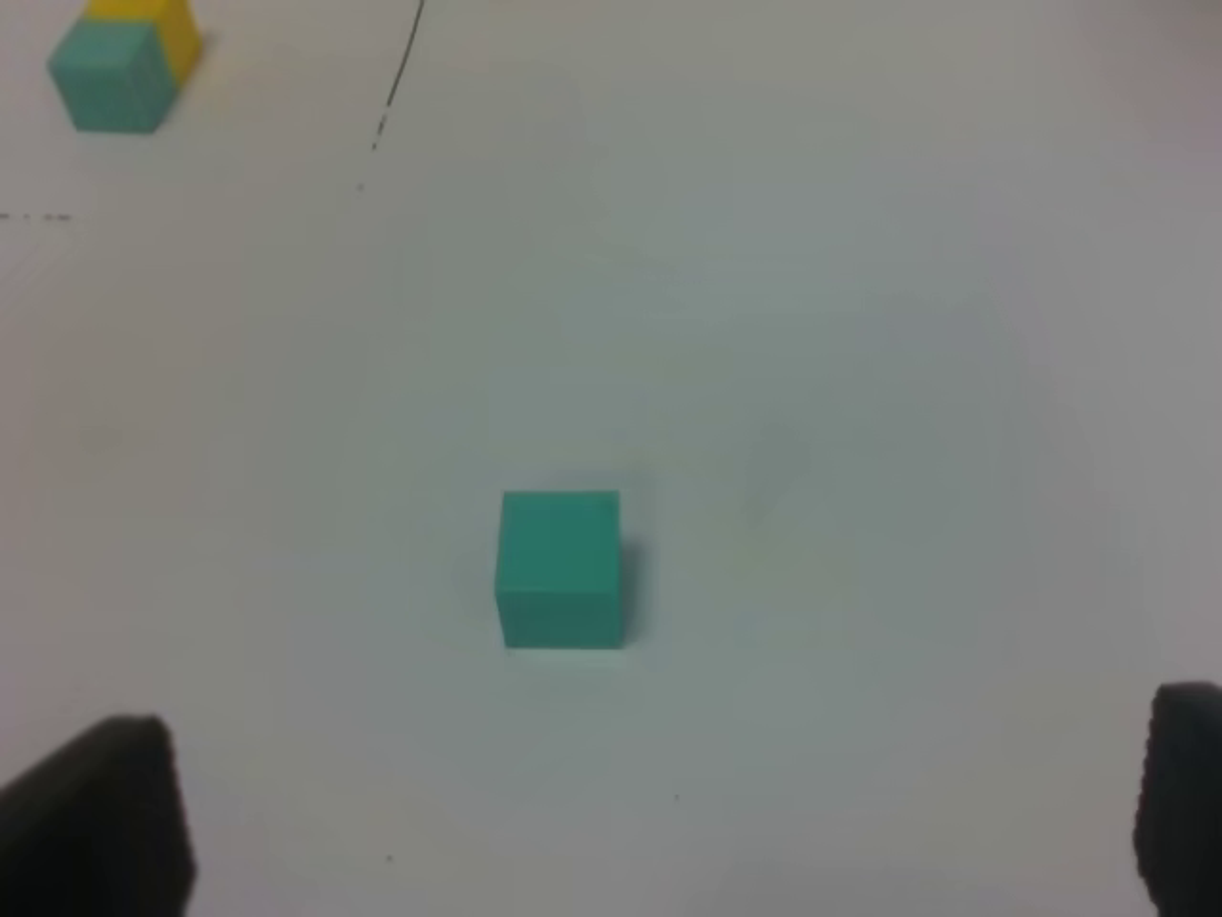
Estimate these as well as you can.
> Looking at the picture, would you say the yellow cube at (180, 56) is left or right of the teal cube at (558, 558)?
Left.
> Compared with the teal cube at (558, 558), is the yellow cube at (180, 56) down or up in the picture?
Up.
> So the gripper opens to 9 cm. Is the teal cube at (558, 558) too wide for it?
No.
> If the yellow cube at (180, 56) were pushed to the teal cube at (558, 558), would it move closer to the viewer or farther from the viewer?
Closer.
